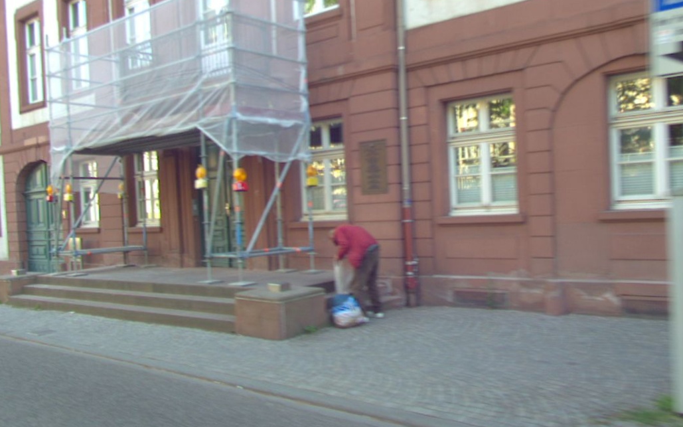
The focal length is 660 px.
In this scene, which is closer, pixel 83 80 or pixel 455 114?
pixel 455 114

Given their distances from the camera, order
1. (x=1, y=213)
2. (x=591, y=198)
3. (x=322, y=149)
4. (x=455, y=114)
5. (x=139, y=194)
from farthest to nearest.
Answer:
(x=1, y=213) → (x=139, y=194) → (x=322, y=149) → (x=455, y=114) → (x=591, y=198)

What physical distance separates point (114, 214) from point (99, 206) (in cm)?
111

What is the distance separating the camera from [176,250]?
44.5ft

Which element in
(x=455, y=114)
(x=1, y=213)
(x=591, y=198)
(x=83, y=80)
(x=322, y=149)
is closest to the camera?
(x=591, y=198)

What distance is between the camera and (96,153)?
1329cm

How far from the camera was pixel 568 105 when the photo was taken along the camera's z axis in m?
8.58

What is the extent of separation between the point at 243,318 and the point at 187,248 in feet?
17.3

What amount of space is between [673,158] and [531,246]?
6.69 ft

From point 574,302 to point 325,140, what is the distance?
218 inches

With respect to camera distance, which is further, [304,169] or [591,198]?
[304,169]

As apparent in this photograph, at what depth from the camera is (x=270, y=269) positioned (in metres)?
11.8

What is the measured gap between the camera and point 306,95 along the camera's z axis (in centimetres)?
1094

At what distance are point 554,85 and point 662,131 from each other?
1.44 metres

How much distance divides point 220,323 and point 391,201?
3153 millimetres

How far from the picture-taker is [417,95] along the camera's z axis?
32.8 feet

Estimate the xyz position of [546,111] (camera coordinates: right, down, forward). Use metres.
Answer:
(2.72, -1.31, 8.76)

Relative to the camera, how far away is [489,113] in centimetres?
957

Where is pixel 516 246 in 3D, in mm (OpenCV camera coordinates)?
(2421, 444, 9143)

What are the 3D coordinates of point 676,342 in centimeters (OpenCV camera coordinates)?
(346, 130, 679)

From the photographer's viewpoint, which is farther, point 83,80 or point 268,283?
point 83,80

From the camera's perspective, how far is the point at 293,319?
821 cm

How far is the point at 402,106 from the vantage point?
10054mm
